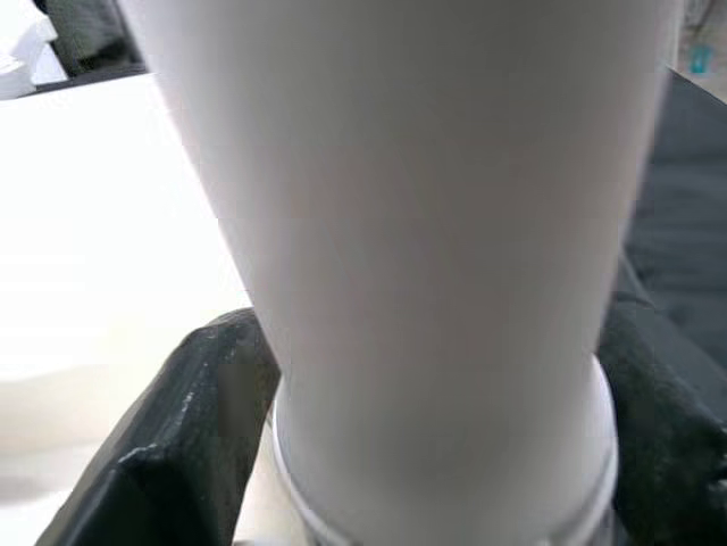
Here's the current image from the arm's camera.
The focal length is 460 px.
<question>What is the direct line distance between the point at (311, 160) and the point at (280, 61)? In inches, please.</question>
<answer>0.4 in</answer>
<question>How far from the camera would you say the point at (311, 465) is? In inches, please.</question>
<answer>2.5 in</answer>
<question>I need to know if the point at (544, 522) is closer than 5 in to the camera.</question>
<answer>yes</answer>
